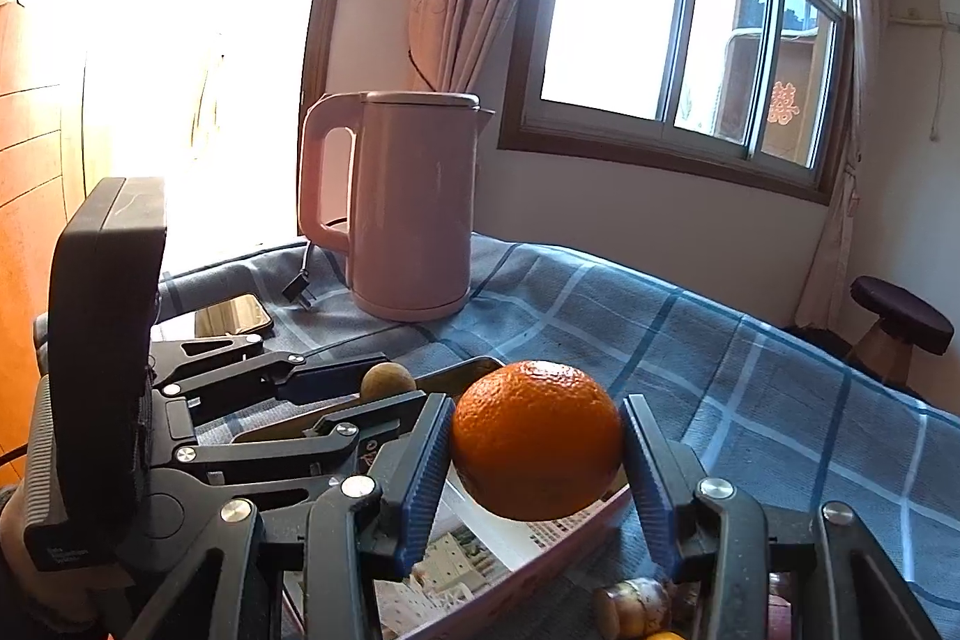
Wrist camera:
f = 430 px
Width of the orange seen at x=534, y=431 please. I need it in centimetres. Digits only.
4.3
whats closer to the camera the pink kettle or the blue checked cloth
blue checked cloth
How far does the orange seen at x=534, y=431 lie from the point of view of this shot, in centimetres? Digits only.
9.5
